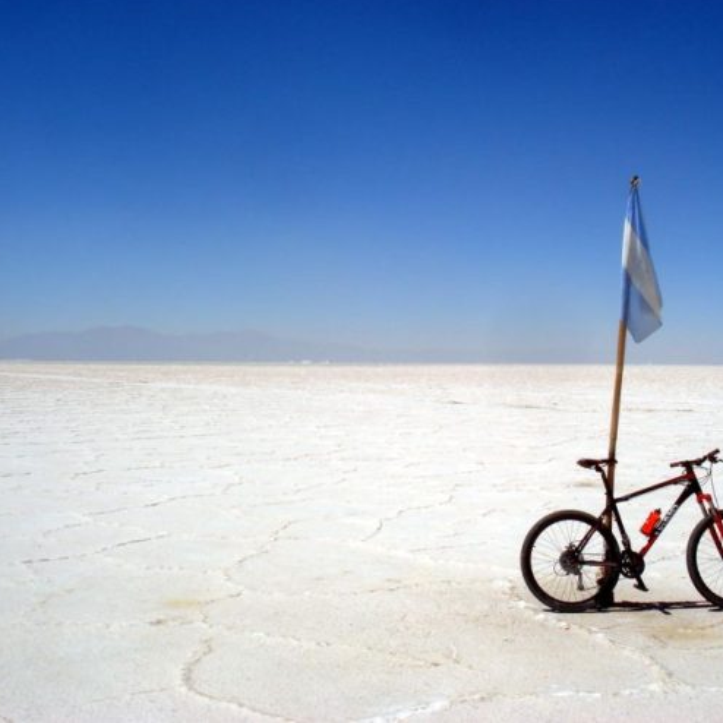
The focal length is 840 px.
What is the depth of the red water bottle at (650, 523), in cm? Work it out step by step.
Opposite edges: (660, 509), (643, 535)
Actual span ≈ 14.8 cm
Apparent span = √((660 − 643)² + (535 − 509)²) = 31 px
Depth = focal length × actual span ÷ apparent span = 840 × 14.8 ÷ 31 = 401.0 cm
